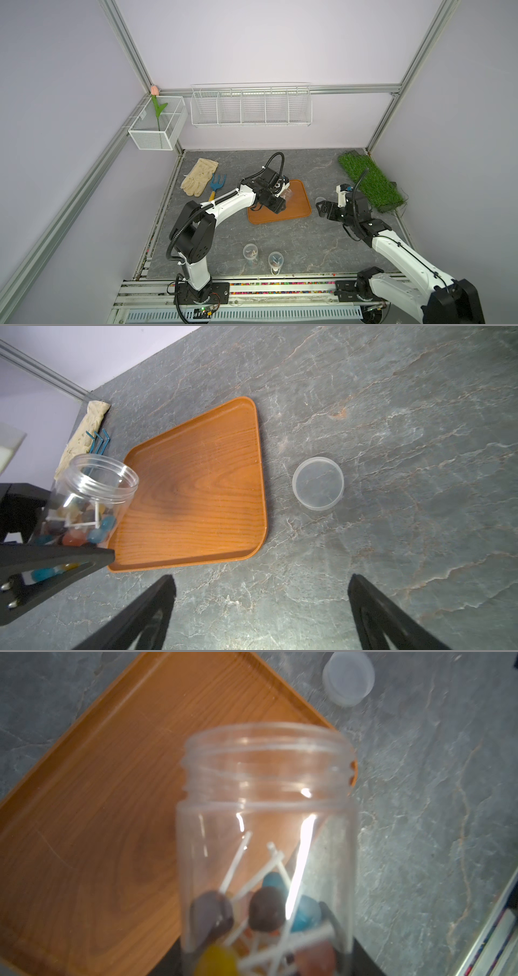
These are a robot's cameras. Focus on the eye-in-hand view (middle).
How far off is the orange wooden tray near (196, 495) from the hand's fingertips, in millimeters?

210 millimeters

